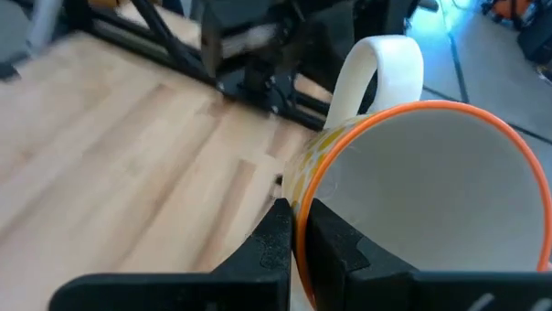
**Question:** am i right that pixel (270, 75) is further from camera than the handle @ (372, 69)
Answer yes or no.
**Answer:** Yes

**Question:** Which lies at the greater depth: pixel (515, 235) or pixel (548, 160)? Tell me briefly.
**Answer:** Pixel (548, 160), it's more distant.

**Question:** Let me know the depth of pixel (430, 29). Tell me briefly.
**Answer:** That's 2.95 m.

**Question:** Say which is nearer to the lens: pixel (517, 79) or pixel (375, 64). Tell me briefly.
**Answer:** Pixel (375, 64), it seems.

